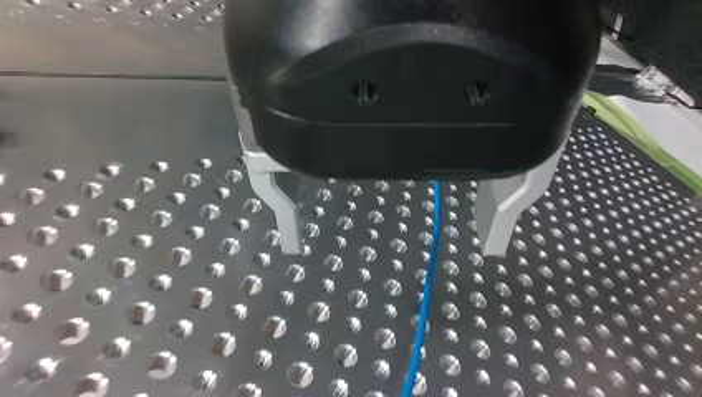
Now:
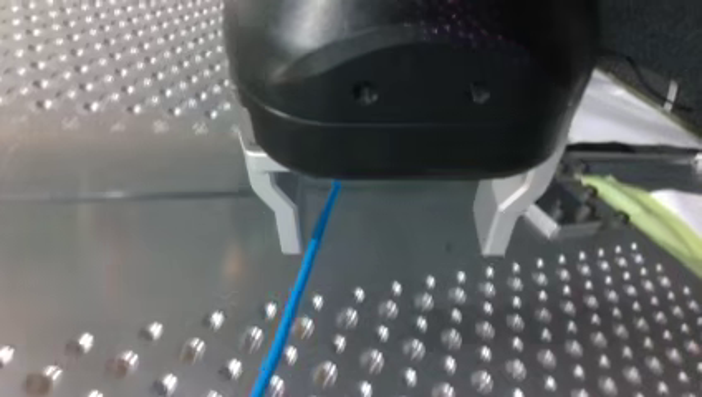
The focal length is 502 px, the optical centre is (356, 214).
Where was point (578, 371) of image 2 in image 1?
[574, 187]
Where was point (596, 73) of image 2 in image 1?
hidden
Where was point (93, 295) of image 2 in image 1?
hidden
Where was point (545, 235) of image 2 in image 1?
hidden
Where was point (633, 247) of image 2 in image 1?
[598, 129]
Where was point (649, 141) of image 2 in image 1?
[603, 62]
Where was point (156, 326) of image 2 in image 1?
hidden
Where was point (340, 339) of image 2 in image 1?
hidden
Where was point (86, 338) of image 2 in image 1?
hidden
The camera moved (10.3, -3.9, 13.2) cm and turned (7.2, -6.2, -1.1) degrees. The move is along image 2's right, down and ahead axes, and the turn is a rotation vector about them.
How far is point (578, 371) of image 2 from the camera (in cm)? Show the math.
In image 1: (574, 187)
Lens distortion: small
Without the rotation = (574, 187) rotated by (-7.2, 6.2, 1.1) degrees = (642, 255)
Parallax in y = 255 - 371 = -116 px
Pixels from centre = 255 - 214 = 41 px
Depth = (focal length * move down - pixels from centre * move ahead) / parallax = (502 * (-3.9) - 41 * 13.2) / (-116) = (-1957.8 - 541.2) / (-116) = -2499 / (-116) = 21.5 cm
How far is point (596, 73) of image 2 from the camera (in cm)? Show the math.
In image 1: hidden, so can't triangulate
Depth ~ 78.5 cm
